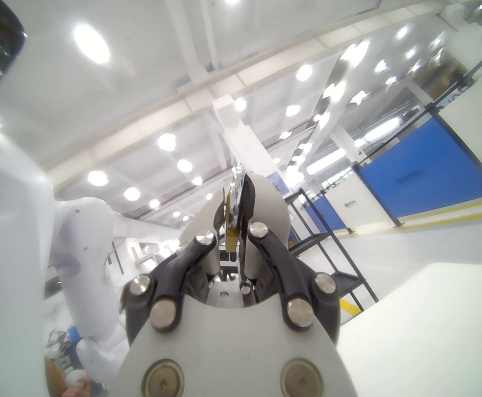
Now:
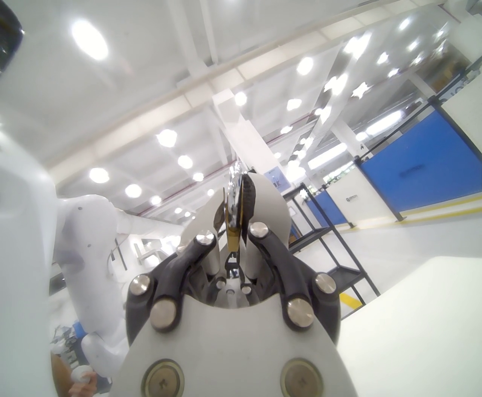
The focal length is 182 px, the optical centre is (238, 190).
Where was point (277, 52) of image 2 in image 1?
[276, 59]
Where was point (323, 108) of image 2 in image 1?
[321, 114]
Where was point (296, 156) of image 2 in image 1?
[294, 162]
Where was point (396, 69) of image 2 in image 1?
[394, 76]
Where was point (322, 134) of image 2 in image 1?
[321, 139]
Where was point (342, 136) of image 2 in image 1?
[340, 142]
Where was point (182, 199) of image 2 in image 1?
[180, 203]
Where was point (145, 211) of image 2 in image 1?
[144, 215]
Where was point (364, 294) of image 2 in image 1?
[363, 301]
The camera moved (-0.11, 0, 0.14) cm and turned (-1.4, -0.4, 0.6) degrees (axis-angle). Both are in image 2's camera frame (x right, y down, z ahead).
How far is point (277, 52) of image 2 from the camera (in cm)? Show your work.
Same point in image 1: (276, 59)
Lens distortion: too large to triangulate
Depth by eye ≈ 272.4 cm
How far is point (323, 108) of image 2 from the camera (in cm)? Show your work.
Same point in image 1: (321, 114)
Lens distortion: small
Corrected for the turn = (321, 114) rotated by (1.4, 0.4, -0.6) degrees = (323, 108)
Shift in x = 323 − 323 = 0 px, too small to triangulate
Depth by eye ≈ 472.2 cm
